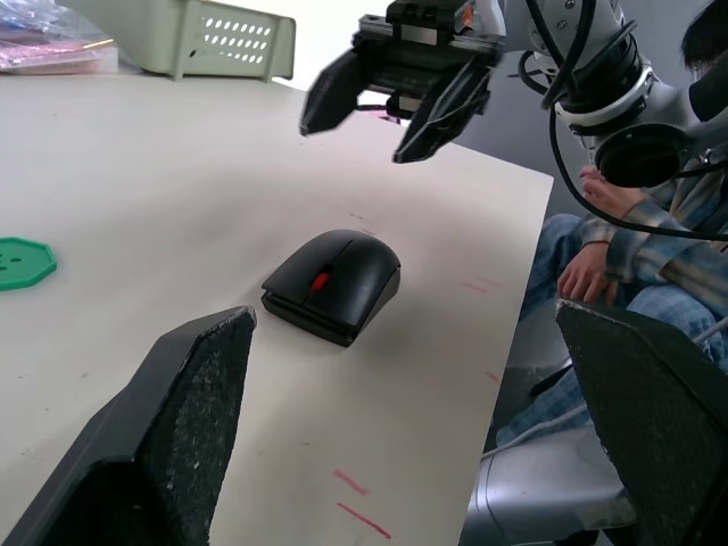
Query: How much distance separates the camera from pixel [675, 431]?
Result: 6.6 cm
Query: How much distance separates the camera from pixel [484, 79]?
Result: 21.8 cm
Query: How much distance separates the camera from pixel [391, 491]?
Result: 16.8 cm
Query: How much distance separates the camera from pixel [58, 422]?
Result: 15.8 cm
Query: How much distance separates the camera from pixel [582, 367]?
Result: 9.3 cm
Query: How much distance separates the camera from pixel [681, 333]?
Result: 7.5 cm
